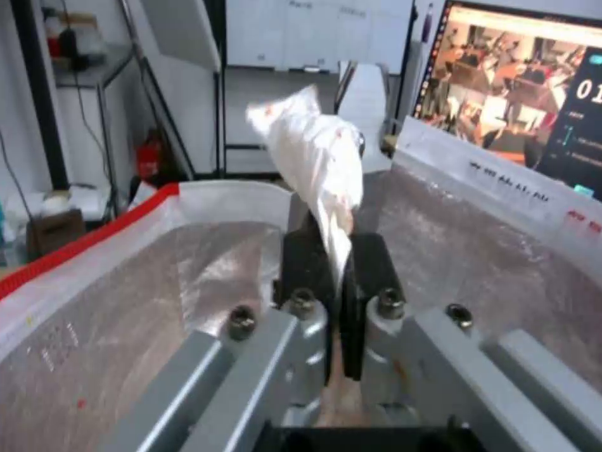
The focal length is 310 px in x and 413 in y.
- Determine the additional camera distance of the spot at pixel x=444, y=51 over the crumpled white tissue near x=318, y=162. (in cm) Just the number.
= 96.3
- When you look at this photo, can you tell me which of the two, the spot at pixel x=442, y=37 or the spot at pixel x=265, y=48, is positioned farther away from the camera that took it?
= spot at pixel x=265, y=48
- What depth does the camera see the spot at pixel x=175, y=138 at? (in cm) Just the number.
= 268.6
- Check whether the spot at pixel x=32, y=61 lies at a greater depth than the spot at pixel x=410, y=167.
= Yes.
